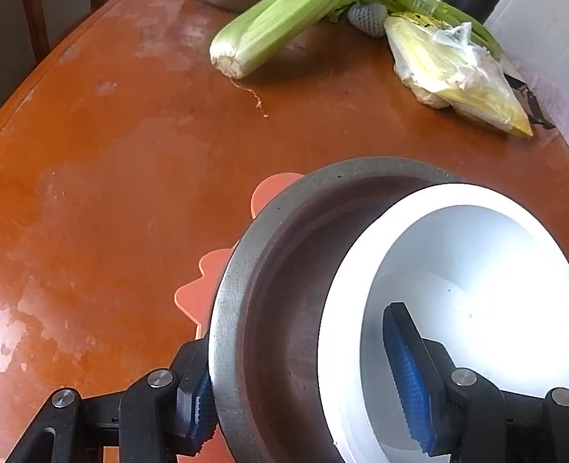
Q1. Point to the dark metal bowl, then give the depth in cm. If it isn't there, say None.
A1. (279, 287), 10.8 cm

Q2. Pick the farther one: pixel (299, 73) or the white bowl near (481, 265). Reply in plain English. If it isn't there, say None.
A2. Pixel (299, 73) is farther.

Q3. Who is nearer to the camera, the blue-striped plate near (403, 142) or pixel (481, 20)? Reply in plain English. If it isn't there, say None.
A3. None

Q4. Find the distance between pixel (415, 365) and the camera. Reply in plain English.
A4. Maybe 8.2 cm.

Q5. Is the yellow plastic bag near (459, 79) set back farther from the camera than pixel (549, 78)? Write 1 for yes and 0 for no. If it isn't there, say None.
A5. 0

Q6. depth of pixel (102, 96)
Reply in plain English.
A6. About 22.5 cm from the camera.

